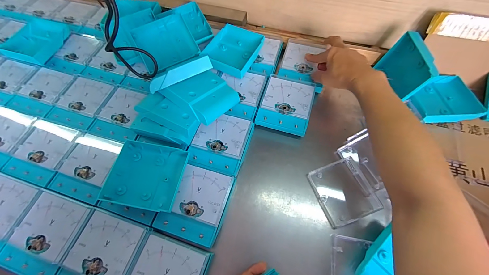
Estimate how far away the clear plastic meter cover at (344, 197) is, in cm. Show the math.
Edges: (331, 163), (358, 220)
True size ≈ 11.1 cm
Apparent size = √((358 - 331)² + (220 - 163)²) = 63 px
Focal length ≈ 210 px
Depth = focal length × true size / apparent size = 210 × 11.1 / 63 = 37.0 cm
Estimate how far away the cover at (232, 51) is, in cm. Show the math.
Edges: (246, 30), (218, 70)
True size ≈ 10.8 cm
Apparent size = √((246 - 218)² + (70 - 30)²) = 49 px
Depth = focal length × true size / apparent size = 210 × 10.8 / 49 = 46.3 cm
